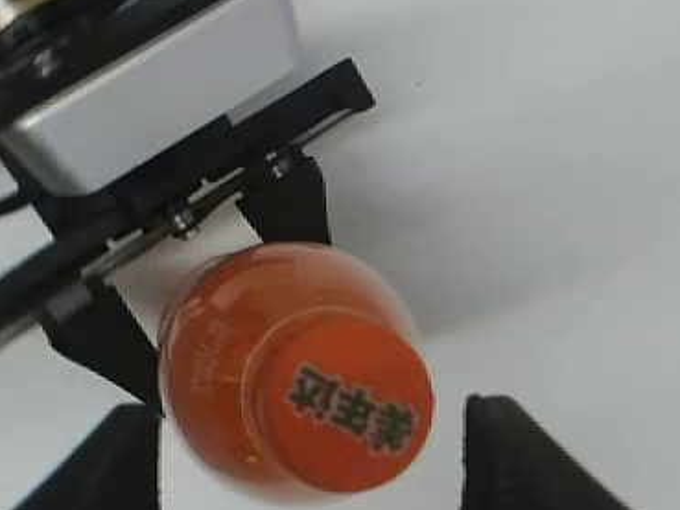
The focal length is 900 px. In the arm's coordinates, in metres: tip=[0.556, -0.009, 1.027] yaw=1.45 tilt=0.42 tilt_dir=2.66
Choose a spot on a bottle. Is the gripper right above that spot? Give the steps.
Bottle: at (292, 369)
Spot straight below the gripper: (290, 431)
Error right in the image ~ 0.001 m
Error up in the image ~ 0.009 m
Image right, in the arm's axes = (cos(yaw), sin(yaw)) = (cos(1.45), sin(1.45)) = (0.121, 0.993)
Image up, in the arm's axes = (-sin(yaw), cos(yaw)) = (-0.993, 0.121)
Move = error right * image right + error up * image up = 0.001 * (0.121, 0.993) + 0.009 * (-0.993, 0.121) = (-0.009, 0.002) m
New position = tip + move = (0.556, -0.009) + (-0.009, 0.002) = (0.547, -0.007) m
Distance to move = sqrt((-0.009)**2 + 0.002**2) = 0.009 m
Lined up (within 0.02 m)? 0.009 < 0.02, so yes
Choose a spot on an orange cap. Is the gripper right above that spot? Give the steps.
Orange cap: at (341, 393)
Spot straight below the gripper: (290, 431)
Error right in the image ~ 0.009 m
Error up in the image ~ 0.005 m
Image right, in the arm's axes = (cos(yaw), sin(yaw)) = (cos(1.45), sin(1.45)) = (0.121, 0.993)
Image up, in the arm's axes = (-sin(yaw), cos(yaw)) = (-0.993, 0.121)
Move = error right * image right + error up * image up = 0.009 * (0.121, 0.993) + 0.005 * (-0.993, 0.121) = (-0.004, 0.010) m
New position = tip + move = (0.556, -0.009) + (-0.004, 0.010) = (0.552, 0.001) m
Distance to move = sqrt((-0.004)**2 + 0.010**2) = 0.011 m
Lined up (within 0.02 m)? 0.011 < 0.02, so yes
